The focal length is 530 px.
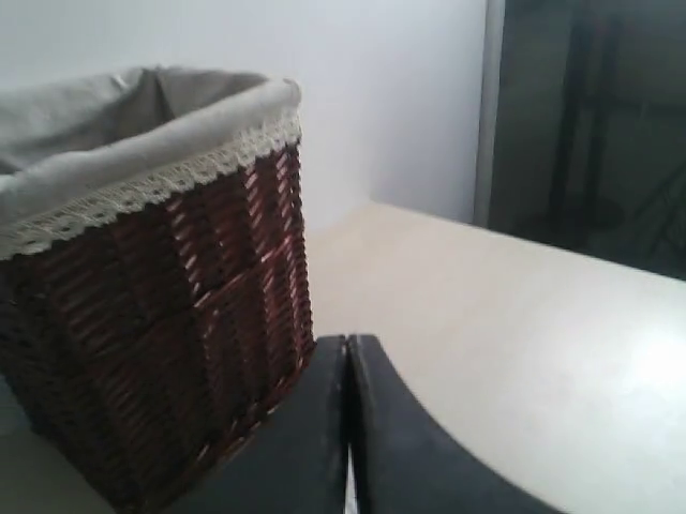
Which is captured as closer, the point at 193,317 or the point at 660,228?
the point at 193,317

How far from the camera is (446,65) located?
3.890 ft

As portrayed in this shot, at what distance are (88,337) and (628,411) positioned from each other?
0.556m

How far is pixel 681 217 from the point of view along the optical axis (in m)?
2.021

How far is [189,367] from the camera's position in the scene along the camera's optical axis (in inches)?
18.46

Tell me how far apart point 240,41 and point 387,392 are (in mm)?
753

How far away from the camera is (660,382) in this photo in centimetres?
62.7

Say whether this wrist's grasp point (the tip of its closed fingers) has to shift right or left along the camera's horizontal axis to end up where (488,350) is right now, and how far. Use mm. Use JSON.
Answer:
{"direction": "right", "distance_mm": 191}

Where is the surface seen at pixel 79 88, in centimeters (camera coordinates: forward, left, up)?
(60.5, 29.6, 16.5)

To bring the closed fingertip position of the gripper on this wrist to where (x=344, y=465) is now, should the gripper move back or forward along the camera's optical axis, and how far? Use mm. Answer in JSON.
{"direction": "back", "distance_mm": 29}

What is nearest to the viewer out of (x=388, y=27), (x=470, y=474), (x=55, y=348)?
(x=470, y=474)

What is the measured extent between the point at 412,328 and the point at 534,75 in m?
1.665

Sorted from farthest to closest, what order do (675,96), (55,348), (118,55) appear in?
(675,96) → (118,55) → (55,348)

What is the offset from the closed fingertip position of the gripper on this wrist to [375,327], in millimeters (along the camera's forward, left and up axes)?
(628, -47, -101)

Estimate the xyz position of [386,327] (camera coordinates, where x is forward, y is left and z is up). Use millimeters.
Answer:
(746, -64, -133)

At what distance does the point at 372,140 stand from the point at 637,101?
1427mm

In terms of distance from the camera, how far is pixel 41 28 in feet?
1.860

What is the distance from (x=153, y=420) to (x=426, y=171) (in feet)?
2.999

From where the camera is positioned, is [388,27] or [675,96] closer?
[388,27]

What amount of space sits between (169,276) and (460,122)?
3.335 ft

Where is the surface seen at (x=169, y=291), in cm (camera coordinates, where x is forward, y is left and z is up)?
(43.0, 13.9, -4.8)

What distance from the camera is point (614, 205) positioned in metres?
2.182

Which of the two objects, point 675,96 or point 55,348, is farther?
point 675,96

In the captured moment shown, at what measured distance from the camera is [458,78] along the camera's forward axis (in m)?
1.233

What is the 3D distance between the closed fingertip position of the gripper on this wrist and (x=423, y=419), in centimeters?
4.0

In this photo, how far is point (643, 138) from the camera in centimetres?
201.6

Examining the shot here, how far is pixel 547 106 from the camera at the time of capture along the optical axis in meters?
2.148
